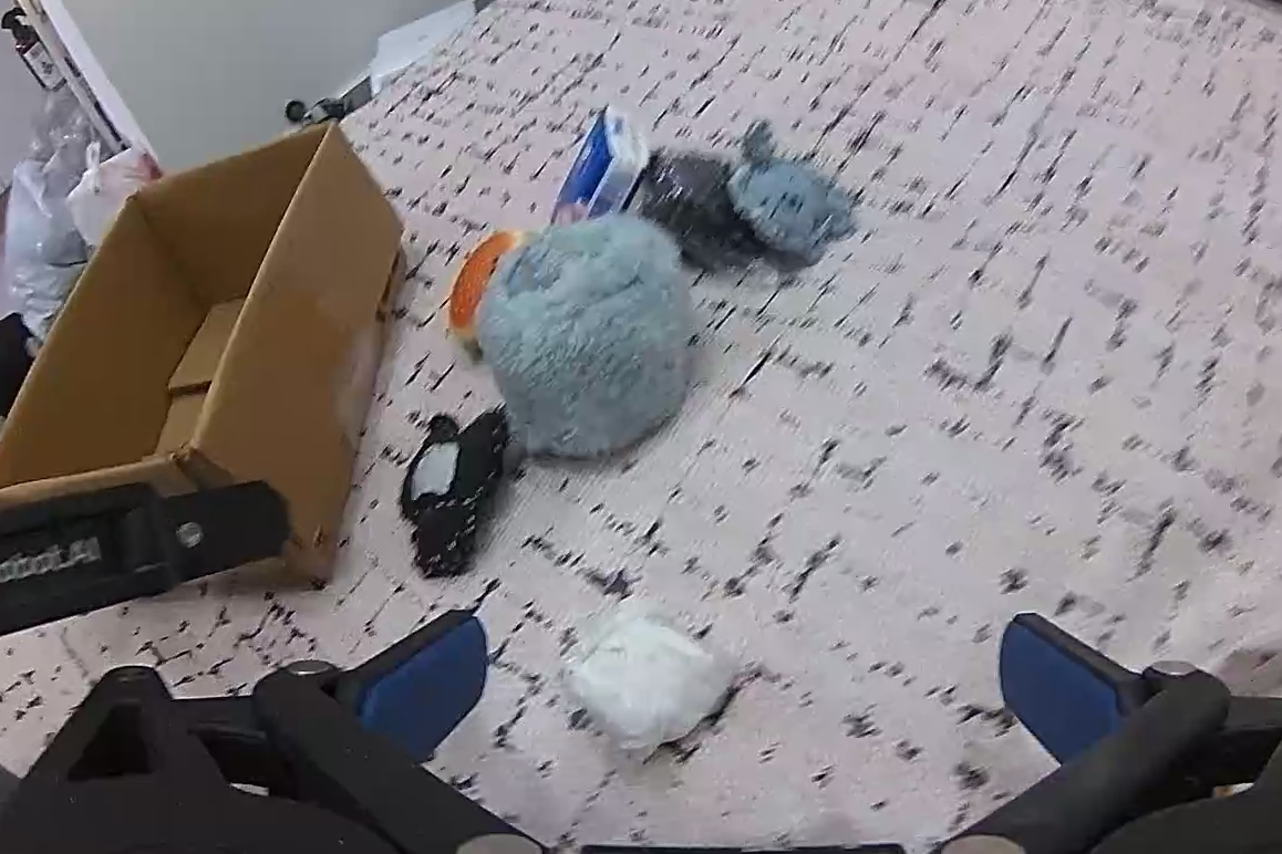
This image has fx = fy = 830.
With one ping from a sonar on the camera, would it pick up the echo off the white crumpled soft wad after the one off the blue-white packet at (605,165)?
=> No.
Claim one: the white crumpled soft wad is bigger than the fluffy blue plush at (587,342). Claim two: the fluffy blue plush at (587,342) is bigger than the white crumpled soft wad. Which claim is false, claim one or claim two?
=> Claim one.
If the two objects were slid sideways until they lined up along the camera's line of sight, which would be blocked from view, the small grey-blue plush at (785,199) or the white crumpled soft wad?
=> The small grey-blue plush.
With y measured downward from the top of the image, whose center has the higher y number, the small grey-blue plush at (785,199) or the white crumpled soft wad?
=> The white crumpled soft wad.
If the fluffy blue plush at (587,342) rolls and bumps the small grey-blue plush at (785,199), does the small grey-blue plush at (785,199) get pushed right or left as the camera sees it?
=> Right.
